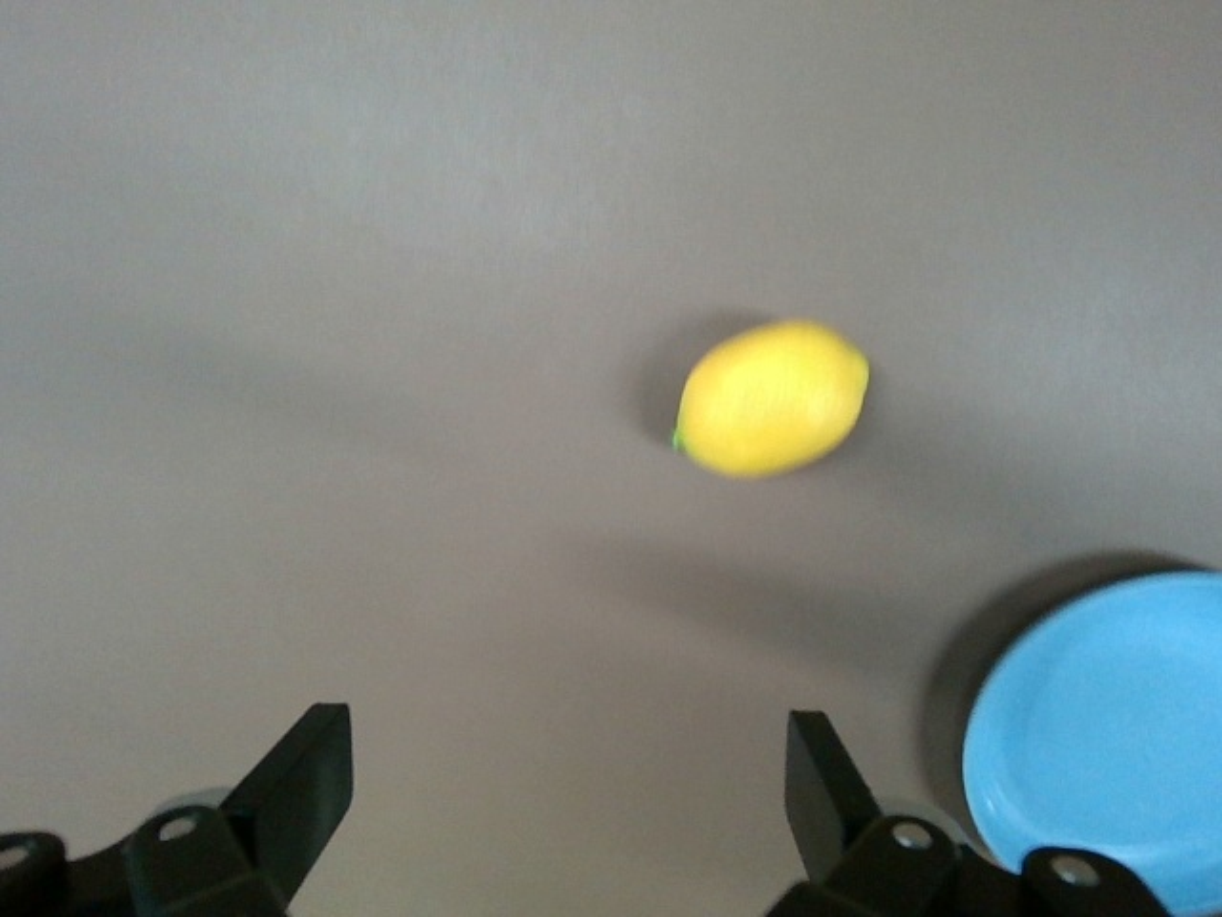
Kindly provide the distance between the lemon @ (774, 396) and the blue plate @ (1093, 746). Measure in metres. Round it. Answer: ~0.27 metres.
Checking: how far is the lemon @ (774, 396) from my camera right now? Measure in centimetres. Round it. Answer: ~31 centimetres.
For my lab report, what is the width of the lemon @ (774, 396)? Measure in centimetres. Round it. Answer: ~8 centimetres.
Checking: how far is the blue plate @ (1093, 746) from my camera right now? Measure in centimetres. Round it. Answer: ~39 centimetres.
